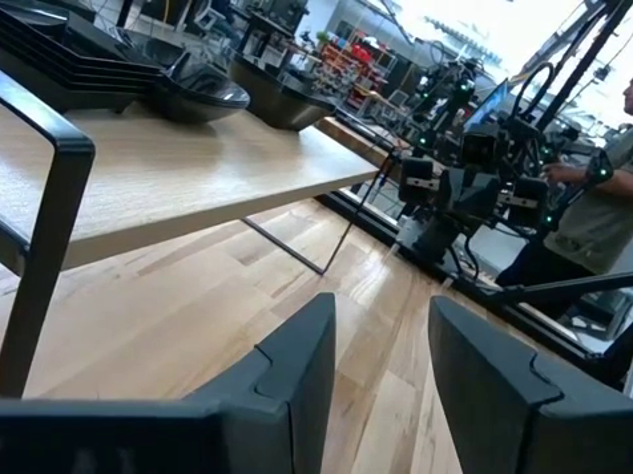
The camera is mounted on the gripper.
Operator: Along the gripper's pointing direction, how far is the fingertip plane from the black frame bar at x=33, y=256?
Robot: 0.018m
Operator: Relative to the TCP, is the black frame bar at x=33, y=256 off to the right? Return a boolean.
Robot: false
